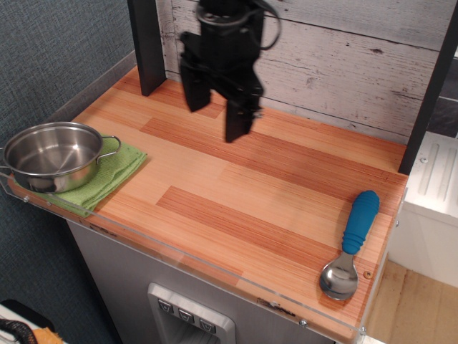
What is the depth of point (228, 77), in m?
0.348
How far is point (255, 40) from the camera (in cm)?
35.3
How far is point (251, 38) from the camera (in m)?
0.348
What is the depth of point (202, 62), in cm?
36.0
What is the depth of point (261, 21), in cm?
34.4
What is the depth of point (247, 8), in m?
0.335
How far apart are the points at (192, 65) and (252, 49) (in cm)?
5.9
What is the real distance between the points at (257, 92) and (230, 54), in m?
0.038
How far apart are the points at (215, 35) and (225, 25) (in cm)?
1.6
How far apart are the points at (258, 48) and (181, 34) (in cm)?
7.2
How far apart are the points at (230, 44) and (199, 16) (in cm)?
3.2
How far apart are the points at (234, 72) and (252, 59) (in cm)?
2.4
